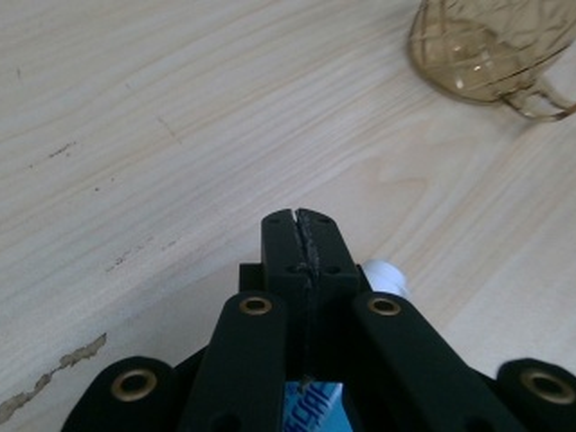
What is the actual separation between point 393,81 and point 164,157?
0.126m

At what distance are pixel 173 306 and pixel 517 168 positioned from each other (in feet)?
0.566

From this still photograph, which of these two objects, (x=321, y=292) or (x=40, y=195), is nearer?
(x=321, y=292)

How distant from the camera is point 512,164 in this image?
7.78 inches

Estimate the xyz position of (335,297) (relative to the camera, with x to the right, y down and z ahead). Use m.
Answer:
(0.009, 0.016, 0.079)

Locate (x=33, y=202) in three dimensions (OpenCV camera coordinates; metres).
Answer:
(-0.102, -0.005, 0.149)

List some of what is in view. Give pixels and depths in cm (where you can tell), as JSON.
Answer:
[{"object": "blue tube", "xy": [314, 402], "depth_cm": 8.9}, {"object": "glass", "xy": [501, 49]}]

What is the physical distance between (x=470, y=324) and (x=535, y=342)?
0.026m

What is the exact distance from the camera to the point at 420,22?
0.667 feet

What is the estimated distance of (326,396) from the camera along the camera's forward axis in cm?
9.0

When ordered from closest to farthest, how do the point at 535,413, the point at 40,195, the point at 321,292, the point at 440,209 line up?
the point at 535,413, the point at 321,292, the point at 40,195, the point at 440,209

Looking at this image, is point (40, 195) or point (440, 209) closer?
point (40, 195)

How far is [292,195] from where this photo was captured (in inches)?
6.69

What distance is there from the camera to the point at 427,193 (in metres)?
0.181

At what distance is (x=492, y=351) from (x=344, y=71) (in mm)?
148

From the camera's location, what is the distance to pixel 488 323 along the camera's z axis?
15.8 centimetres

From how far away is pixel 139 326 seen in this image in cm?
13.5

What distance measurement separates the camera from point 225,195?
0.165 meters
